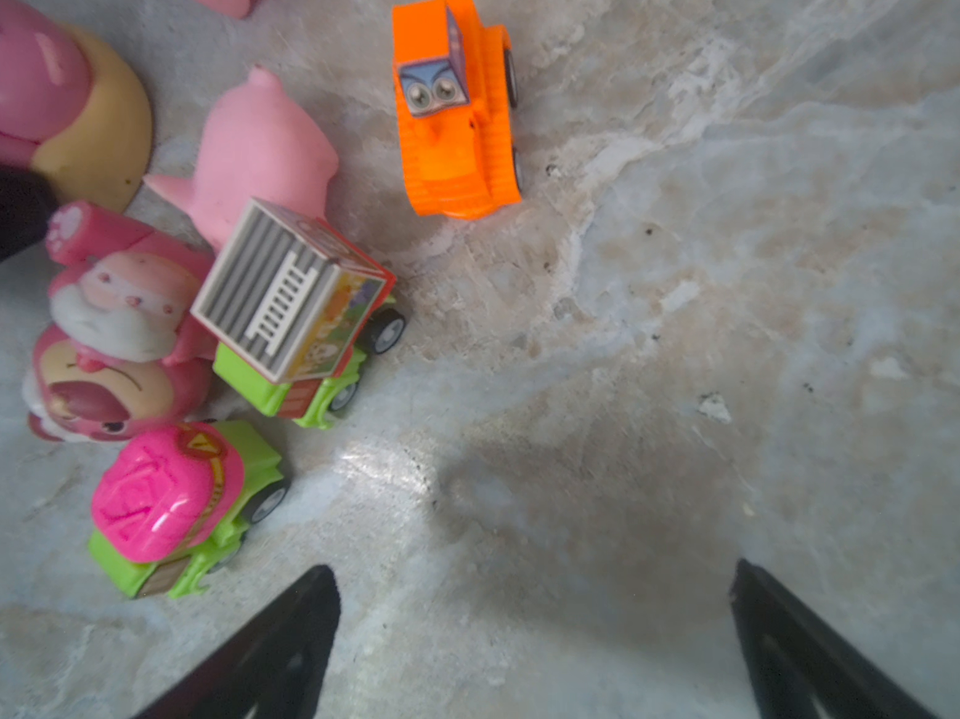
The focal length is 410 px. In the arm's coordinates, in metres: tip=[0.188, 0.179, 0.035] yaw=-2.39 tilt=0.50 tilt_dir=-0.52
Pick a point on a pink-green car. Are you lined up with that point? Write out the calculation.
Pink-green car: pixel (181, 507)
Spot straight below the gripper: (546, 540)
Offset right in the picture ≈ -0.083 m
Offset up in the picture ≈ 0.016 m
Picture right, in the arm's axes = (cos(yaw), sin(yaw)) = (cos(-2.39), sin(-2.39)) = (-0.731, -0.683)
Picture up, in the arm's axes = (-sin(yaw), cos(yaw)) = (0.683, -0.731)
Move = offset right × picture right + offset up × picture up = -0.083 × (-0.731, -0.683) + 0.016 × (0.683, -0.731) = (0.072, 0.045) m
Target = tip + move = (0.188, 0.179) + (0.072, 0.045) = (0.260, 0.224) m
Distance to move = √(0.072² + 0.045²) = 0.085 m
Lined up (within 0.02 m)? 0.085 ≥ 0.02, so no
